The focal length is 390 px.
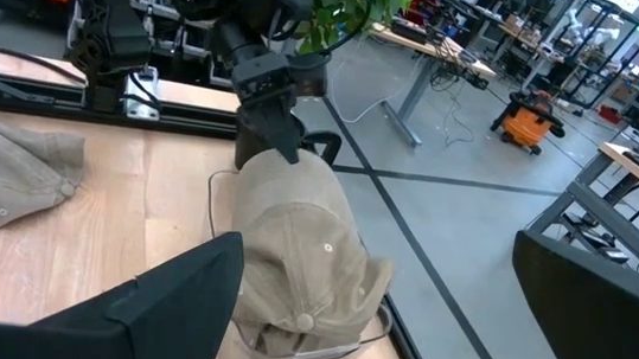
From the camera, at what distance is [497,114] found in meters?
4.487

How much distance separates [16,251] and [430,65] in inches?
111.59

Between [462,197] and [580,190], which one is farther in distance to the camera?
[462,197]

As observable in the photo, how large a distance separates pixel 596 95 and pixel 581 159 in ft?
4.115

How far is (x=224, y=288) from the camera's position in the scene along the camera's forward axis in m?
0.093

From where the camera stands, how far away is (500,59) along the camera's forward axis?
5347mm

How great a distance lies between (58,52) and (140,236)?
2.188 metres

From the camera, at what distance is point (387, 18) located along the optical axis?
0.510 meters

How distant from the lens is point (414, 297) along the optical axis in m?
1.732

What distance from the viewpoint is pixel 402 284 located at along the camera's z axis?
5.812ft

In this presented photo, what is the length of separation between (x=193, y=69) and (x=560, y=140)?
14.465ft

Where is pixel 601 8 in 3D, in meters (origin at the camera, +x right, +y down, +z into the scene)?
(3.587, -2.172, 4.627)

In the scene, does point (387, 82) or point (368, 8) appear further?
point (387, 82)

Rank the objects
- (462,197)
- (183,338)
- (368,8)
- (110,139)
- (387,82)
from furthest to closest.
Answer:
(387,82), (462,197), (110,139), (368,8), (183,338)

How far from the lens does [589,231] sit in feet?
7.790

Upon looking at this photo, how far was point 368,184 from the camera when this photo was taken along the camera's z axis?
2.335 meters

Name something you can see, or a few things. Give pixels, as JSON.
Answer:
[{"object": "hat", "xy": [300, 232]}]

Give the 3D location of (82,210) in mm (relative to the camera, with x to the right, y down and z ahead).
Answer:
(-304, 40, 504)
